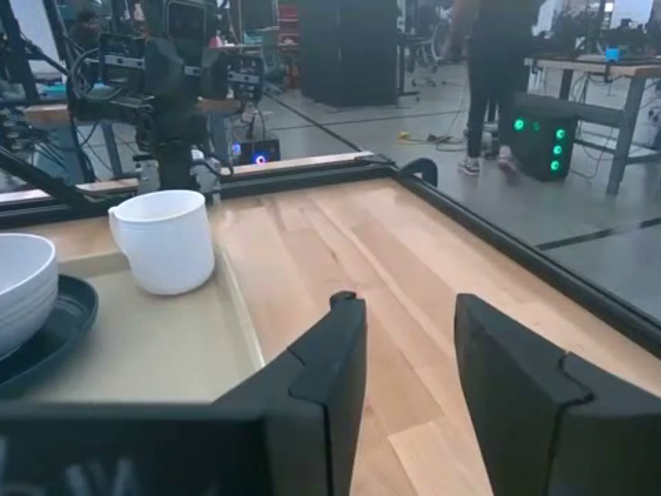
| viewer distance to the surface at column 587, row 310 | 41.5 centimetres |
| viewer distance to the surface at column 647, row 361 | 34.4 centimetres |
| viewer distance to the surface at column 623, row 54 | 273.2 centimetres |
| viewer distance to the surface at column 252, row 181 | 78.0 centimetres |
